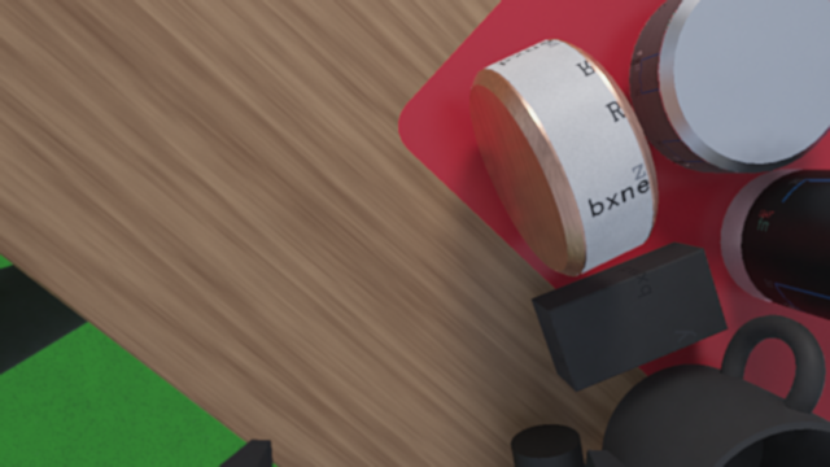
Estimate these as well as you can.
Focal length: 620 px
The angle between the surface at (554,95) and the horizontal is 35°.
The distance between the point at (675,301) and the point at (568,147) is 4in.
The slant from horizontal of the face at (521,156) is 90°.
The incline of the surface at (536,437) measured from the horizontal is 90°.
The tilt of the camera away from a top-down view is 9°.
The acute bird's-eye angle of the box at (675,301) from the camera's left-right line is 20°.
